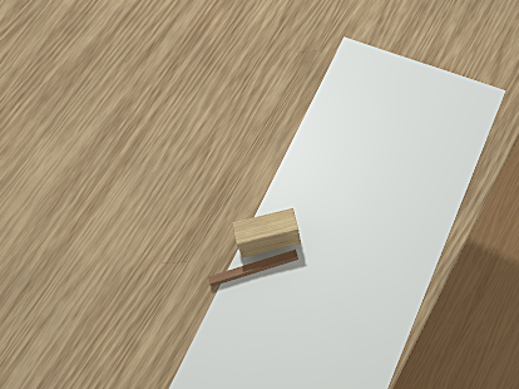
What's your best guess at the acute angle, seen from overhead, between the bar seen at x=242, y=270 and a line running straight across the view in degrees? 16
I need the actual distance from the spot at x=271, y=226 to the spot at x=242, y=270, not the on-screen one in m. 0.06
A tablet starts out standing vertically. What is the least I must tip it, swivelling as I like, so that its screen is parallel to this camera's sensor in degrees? 65
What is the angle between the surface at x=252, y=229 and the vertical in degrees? 90
